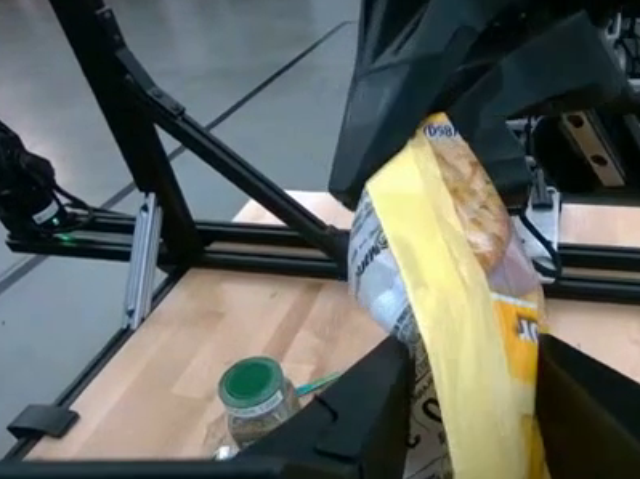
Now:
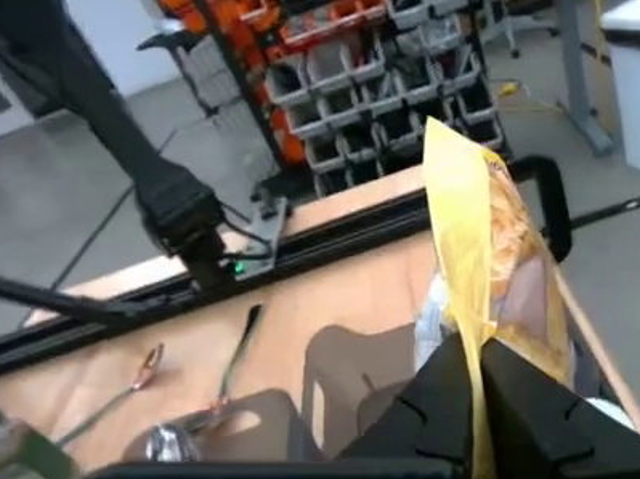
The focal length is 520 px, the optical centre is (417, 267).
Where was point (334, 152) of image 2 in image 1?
hidden
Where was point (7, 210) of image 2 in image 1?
[174, 46]
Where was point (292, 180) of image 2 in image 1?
hidden
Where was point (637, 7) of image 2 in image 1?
out of view
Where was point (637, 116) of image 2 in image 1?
out of view
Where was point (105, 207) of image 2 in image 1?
[262, 77]
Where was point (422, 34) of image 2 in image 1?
out of view
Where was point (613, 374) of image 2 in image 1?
out of view
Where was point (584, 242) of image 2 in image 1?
out of view
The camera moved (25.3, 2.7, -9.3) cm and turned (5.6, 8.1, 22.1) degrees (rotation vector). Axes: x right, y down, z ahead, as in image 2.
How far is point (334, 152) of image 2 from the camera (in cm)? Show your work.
In image 1: hidden, so can't triangulate
Depth by eye ≈ 234.1 cm
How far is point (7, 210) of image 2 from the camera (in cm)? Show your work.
In image 1: (174, 46)
Lens distortion: too large to triangulate
Depth by eye ≈ 448.2 cm
